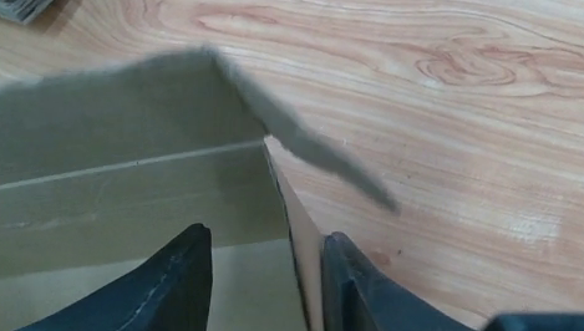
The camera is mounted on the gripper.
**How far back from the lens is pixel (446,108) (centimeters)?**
25.4 centimeters.

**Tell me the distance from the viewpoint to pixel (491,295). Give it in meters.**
0.222 meters.

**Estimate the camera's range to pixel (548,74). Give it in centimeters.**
25.0 centimeters.

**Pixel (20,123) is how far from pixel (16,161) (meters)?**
0.020 meters.

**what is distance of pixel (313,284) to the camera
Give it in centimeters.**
23.1 centimeters.

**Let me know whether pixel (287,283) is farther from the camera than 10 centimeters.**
Yes.

